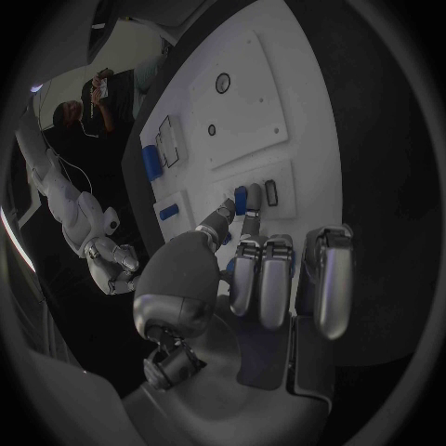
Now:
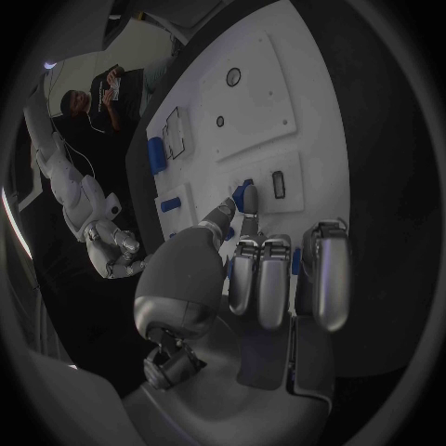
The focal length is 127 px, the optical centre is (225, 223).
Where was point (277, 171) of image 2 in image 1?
[269, 180]
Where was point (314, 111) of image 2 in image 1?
[306, 117]
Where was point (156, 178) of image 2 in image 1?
[153, 185]
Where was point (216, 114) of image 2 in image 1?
[207, 123]
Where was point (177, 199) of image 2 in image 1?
[175, 206]
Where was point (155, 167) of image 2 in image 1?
[151, 175]
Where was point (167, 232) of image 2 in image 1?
[168, 238]
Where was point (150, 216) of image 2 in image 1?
[150, 220]
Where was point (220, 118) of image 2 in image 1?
[212, 127]
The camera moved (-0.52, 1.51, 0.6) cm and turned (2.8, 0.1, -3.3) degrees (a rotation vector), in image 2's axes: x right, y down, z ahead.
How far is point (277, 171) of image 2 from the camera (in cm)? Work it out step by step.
Match in image 1: (269, 180)
Lens distortion: too large to triangulate
Depth by eye ~ 11.5 cm
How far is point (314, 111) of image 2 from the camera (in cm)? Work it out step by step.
Match in image 1: (306, 117)
Lens distortion: too large to triangulate
Depth by eye ~ 8.4 cm
